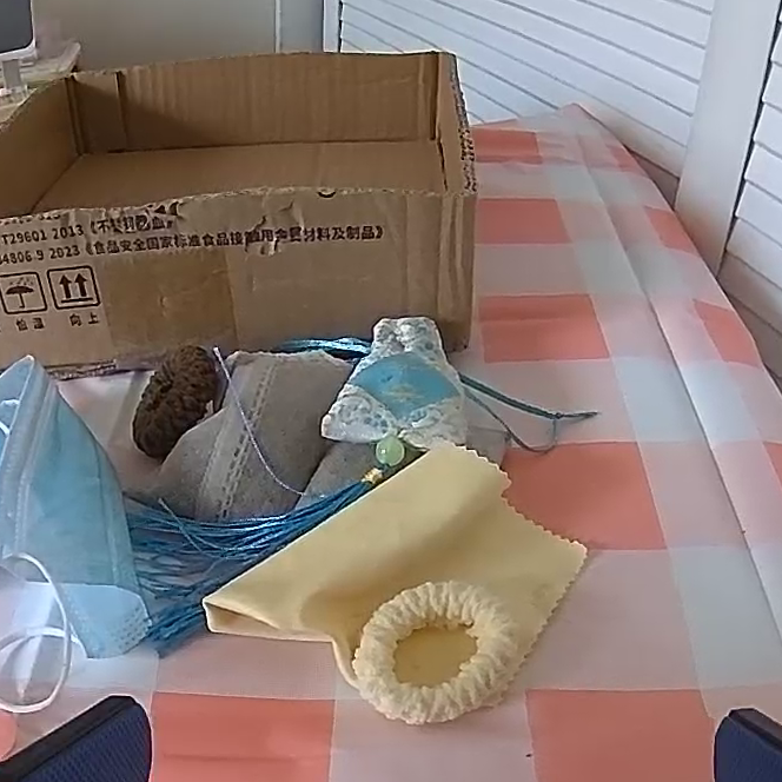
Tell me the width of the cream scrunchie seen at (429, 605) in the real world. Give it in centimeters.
4.8 cm
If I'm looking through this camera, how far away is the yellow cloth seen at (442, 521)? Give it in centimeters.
27.1 cm
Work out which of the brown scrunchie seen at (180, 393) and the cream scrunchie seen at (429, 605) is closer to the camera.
The cream scrunchie
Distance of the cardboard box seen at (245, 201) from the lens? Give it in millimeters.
314 mm
